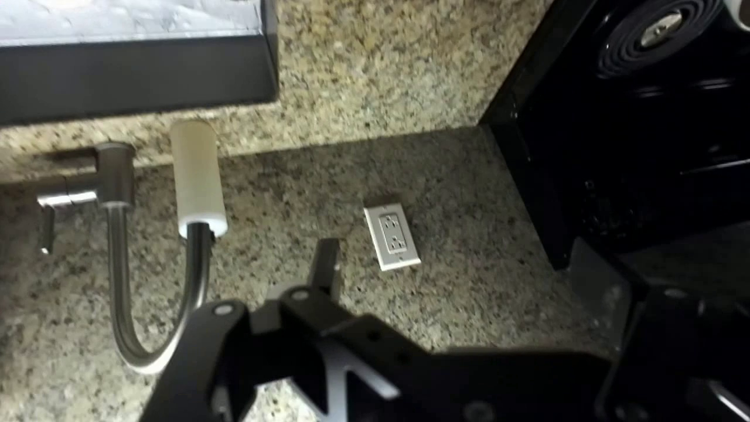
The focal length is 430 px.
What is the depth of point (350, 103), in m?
0.714
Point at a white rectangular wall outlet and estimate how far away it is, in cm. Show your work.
Position in the image: (389, 230)
Opposite edges: (383, 205), (401, 267)
Span in the image = √((401 − 383)² + (267 − 205)²) = 65 px
Real span ≈ 11.4 cm
Depth = focal length × real span ÷ span in the image = 430 × 11.4 ÷ 65 = 75.4 cm
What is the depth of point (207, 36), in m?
0.698
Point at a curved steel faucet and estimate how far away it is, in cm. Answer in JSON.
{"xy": [105, 186], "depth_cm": 61.0}
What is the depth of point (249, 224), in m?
0.698
